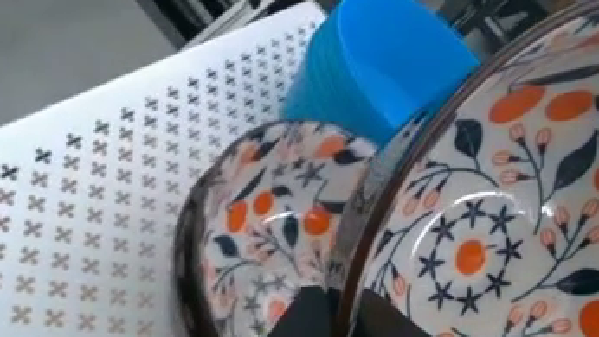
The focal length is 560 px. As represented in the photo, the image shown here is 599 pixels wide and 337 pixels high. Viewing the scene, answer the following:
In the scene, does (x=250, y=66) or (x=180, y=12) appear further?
(x=180, y=12)

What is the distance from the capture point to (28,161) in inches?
9.10

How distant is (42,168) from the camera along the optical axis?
0.234m

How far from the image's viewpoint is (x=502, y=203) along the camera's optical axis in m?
0.153

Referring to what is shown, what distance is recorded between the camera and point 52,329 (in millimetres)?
202

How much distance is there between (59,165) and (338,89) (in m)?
0.143

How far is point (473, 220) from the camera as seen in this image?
150mm

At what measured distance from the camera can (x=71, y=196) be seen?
238mm

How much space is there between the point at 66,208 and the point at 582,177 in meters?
0.193

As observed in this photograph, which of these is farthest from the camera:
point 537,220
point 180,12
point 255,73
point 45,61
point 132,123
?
point 45,61

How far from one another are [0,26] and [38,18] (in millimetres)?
108

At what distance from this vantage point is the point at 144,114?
28.0 centimetres

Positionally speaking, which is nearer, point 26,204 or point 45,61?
point 26,204

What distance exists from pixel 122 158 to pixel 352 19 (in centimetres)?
16.3

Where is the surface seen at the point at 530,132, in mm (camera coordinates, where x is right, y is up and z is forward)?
(59, 9, 147)

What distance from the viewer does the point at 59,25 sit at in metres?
1.442

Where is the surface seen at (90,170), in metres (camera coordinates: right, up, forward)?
(-0.094, -0.001, 0.249)
